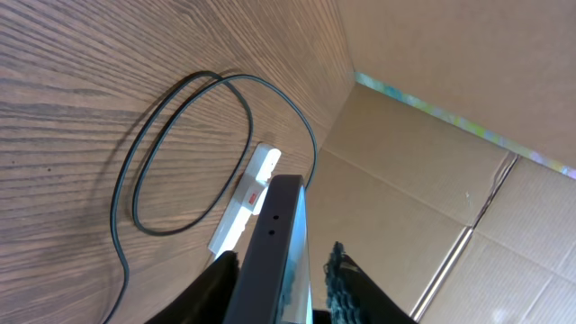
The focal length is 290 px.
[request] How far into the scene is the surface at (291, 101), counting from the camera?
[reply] Roughly 48.6 centimetres from the viewpoint.
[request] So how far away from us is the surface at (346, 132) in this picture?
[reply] Approximately 83.3 centimetres.
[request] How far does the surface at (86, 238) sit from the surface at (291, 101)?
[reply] I get 33.8 centimetres.
